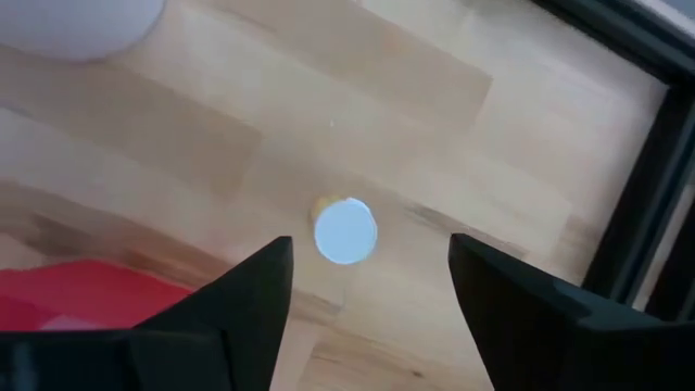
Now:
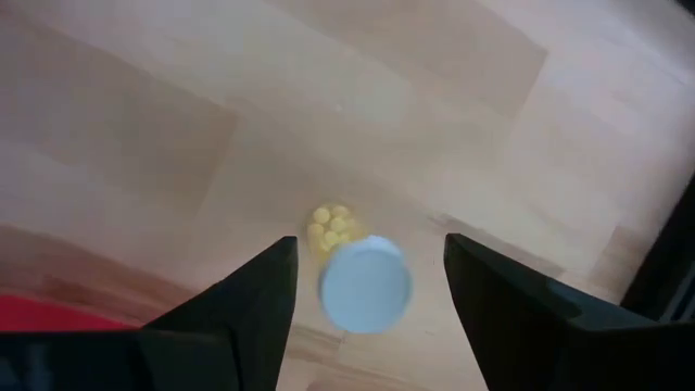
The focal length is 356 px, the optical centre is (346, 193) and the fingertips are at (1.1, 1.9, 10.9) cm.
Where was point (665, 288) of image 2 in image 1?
[617, 268]
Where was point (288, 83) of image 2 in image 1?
[294, 106]
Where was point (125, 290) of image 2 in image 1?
[180, 261]
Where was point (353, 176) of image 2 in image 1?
[345, 173]
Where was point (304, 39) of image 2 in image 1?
[305, 76]
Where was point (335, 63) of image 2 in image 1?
[328, 92]
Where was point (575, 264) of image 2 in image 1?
[537, 247]
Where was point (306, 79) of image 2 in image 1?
[308, 104]
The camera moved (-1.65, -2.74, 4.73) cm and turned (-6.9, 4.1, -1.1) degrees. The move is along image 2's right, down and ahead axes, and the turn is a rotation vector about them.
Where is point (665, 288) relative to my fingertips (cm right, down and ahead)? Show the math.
Match in image 1: (617, 268)
Lens distortion: small
Without the rotation = (617, 268) rotated by (6.9, -4.1, 1.1) degrees = (573, 226)
Parallax in x = 573 - 665 = -92 px
Pixels from centre = 573 - 346 = 227 px
Depth = (focal length * move right - pixels from centre * move ahead) / parallax = (356 * (-1.65) - 227 * 4.73) / (-92) = (-587.4 - 1073.71) / (-92) = -1661.11 / (-92) = 18.1 cm
Right of the camera: about 16.4 cm
Down from the camera: about 4.9 cm
From the fingertips = (right, down, depth) - fingertips = (16.4, 4.9, 18.1) - (1.1, 1.9, 10.9) = (15.3, 3.0, 7.2) cm
Between the fingers? no
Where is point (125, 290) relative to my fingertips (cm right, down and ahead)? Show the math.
Match in image 1: (180, 261)
Lens distortion: small
Without the rotation = (180, 261) rotated by (6.9, -4.1, 1.1) degrees = (150, 216)
Parallax in y = 216 - 290 = -74 px
Pixels from centre = 216 - 193 = 23 px
Depth = (focal length * move down - pixels from centre * move ahead) / parallax = (356 * (-2.74) - 23 * 4.73) / (-74) = (-975.44 - 108.79) / (-74) = -1084.23 / (-74) = 14.7 cm
Right of the camera = (x - centre x) * depth / focal length = (125 - 346) * 14.7 / 356 = -9.1 cm
Down from the camera = (y - centre y) * depth / focal length = (290 - 193) * 14.7 / 356 = 4.0 cm
From the fingertips = (right, down, depth) - fingertips = (-9.1, 4.0, 14.7) - (1.1, 1.9, 10.9) = (-10.2, 2.1, 3.8) cm
Between the fingers? no
